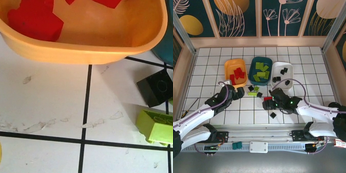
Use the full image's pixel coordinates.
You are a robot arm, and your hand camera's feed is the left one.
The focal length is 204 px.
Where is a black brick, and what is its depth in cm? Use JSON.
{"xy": [156, 87], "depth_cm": 21.9}
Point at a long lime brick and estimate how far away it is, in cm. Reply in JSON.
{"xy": [170, 129], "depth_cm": 19.4}
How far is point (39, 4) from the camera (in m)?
0.191
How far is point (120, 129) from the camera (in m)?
0.213
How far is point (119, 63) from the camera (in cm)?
23.9
